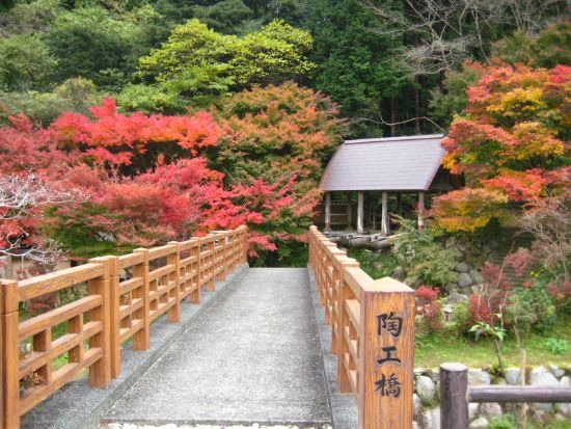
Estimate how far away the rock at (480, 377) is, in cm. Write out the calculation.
Edges: (467, 377), (491, 377)
Real size ≈ 35.4 cm
Size in pixels = 491 - 467 = 24 px
Focal length ≈ 500 px
Depth = focal length * real size / size in pixels = 500 * 35.4 / 24 = 737.5 cm
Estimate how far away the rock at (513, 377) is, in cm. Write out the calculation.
Edges: (512, 367), (512, 385)
Real size ≈ 27.1 cm
Size in pixels = 385 - 367 = 18 px
Depth = focal length * real size / size in pixels = 500 * 27.1 / 18 = 752.8 cm
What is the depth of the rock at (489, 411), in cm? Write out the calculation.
Edges: (479, 410), (502, 409)
Real size ≈ 34.4 cm
Size in pixels = sqrt((502 - 479)^2 + (410 - 409)^2) = 23 px
Depth = focal length * real size / size in pixels = 500 * 34.4 / 23 = 747.8 cm
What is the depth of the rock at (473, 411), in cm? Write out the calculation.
Edges: (472, 402), (471, 419)
Real size ≈ 25.3 cm
Size in pixels = sqrt((472 - 471)^2 + (419 - 402)^2) = 17 px
Depth = focal length * real size / size in pixels = 500 * 25.3 / 17 = 744.1 cm
